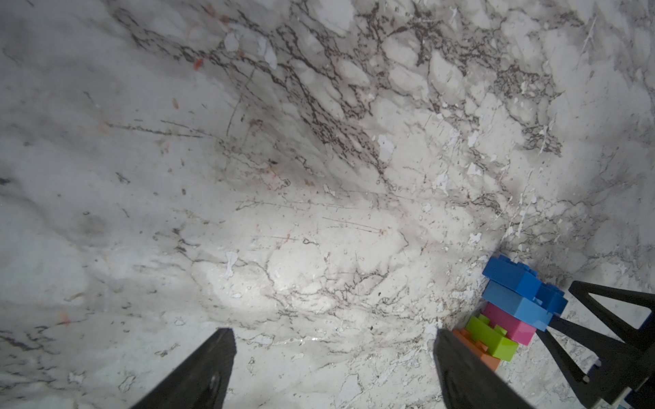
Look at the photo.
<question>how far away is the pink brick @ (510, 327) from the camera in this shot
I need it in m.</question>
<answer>0.216 m</answer>
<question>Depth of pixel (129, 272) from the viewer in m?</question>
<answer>0.121 m</answer>
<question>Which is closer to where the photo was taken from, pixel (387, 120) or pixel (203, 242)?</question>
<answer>Pixel (203, 242)</answer>
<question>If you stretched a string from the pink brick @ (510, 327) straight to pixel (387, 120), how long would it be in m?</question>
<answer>0.217 m</answer>
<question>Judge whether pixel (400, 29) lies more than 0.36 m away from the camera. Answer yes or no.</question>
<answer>No</answer>
